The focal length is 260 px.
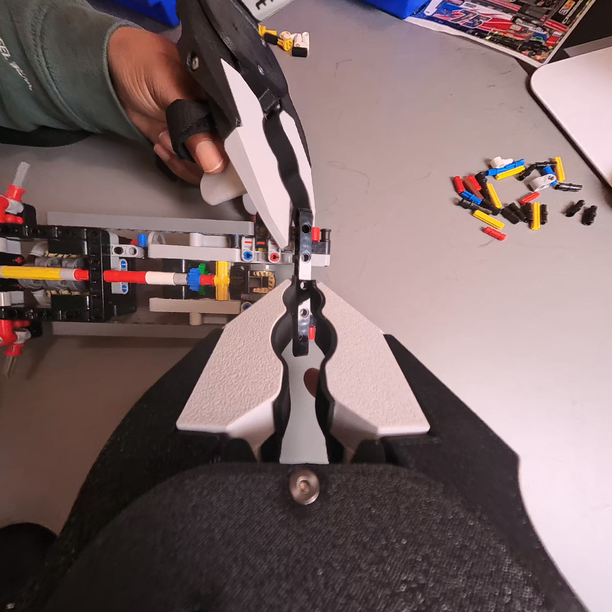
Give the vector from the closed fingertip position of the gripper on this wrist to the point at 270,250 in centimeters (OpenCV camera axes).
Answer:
(-2.2, -2.0, 0.6)

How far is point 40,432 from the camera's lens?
0.583ft

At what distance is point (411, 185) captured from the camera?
0.220 metres

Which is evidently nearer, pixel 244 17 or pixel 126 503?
pixel 126 503

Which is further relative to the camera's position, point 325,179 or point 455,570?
point 325,179

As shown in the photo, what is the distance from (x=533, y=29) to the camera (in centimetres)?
26.7

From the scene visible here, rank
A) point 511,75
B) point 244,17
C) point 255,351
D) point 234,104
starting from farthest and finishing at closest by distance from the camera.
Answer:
point 511,75 > point 244,17 > point 234,104 > point 255,351

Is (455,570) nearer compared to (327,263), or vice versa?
(455,570)

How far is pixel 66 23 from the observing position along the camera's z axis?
0.566 ft

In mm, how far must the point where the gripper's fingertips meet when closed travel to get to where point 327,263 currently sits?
24

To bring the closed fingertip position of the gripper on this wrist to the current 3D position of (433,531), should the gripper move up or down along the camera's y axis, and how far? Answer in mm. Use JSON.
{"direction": "down", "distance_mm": 53}

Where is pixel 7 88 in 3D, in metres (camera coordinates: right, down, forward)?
(-0.230, -0.168, 0.198)

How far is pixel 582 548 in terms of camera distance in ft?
0.462

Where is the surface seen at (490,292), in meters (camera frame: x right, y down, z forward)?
(0.135, -0.010, 0.188)

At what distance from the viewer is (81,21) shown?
17.2cm

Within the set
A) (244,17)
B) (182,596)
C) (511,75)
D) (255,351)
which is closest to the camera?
(182,596)

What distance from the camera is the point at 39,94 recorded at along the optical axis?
0.654ft

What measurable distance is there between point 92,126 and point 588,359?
16.17 inches

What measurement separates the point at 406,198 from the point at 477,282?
8.8cm

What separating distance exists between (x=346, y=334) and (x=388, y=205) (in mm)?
164

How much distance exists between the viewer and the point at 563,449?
0.155 m

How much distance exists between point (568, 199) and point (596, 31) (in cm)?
21.8

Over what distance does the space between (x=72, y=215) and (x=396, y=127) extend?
0.266 m

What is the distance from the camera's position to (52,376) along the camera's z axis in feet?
0.621

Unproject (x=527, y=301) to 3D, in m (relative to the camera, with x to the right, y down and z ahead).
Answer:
(0.159, -0.004, 0.184)

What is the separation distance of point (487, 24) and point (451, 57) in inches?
2.54

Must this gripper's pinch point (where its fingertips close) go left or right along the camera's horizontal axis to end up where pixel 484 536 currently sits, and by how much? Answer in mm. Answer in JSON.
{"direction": "right", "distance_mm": 30}
